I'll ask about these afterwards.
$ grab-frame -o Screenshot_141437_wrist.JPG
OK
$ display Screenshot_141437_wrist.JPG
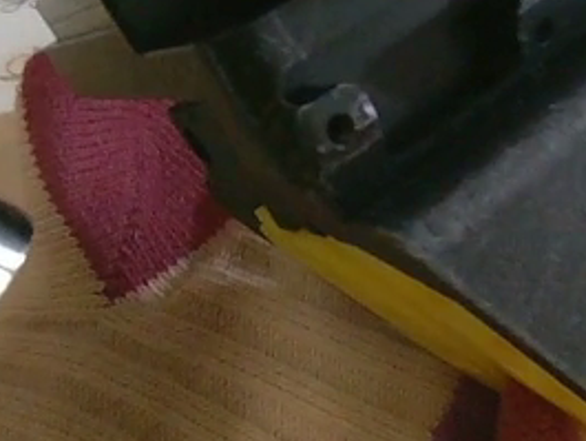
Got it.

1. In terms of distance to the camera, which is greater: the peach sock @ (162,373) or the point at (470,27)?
the peach sock @ (162,373)
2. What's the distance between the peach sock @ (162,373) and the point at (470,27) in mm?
approx. 94 mm
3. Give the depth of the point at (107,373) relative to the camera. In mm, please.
approx. 159 mm
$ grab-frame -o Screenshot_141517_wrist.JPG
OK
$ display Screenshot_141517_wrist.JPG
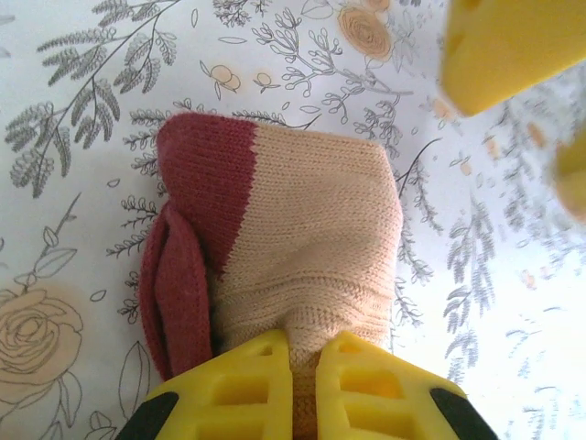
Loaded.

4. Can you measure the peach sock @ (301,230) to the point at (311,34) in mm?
approx. 145 mm
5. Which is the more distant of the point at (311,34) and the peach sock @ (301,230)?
the point at (311,34)
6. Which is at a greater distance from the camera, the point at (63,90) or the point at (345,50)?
the point at (345,50)
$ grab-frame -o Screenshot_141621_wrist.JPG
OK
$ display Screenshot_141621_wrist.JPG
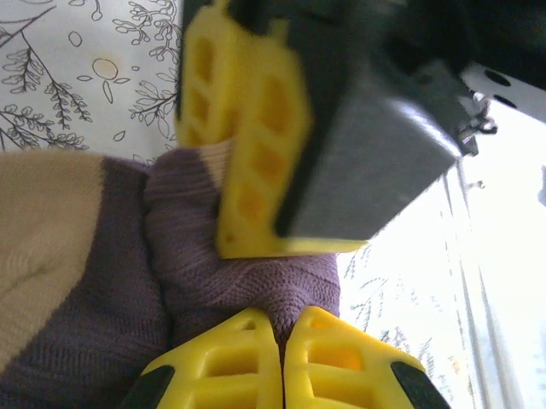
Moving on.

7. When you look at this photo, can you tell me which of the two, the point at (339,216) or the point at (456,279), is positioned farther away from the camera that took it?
the point at (456,279)
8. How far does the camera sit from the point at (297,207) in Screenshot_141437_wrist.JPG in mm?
approx. 90 mm
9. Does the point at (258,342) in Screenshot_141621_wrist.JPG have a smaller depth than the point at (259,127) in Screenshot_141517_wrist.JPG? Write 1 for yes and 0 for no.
1
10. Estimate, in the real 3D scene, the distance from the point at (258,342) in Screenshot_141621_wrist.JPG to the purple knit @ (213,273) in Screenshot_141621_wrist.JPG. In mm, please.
approx. 23 mm
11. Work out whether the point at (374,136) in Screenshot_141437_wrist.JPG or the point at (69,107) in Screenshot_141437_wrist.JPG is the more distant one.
the point at (69,107) in Screenshot_141437_wrist.JPG
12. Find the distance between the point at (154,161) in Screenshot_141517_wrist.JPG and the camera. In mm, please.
approx. 129 mm
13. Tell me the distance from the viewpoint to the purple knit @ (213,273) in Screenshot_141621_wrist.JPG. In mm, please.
approx. 87 mm
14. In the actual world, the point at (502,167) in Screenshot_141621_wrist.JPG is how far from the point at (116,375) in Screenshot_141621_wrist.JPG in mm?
approx. 446 mm
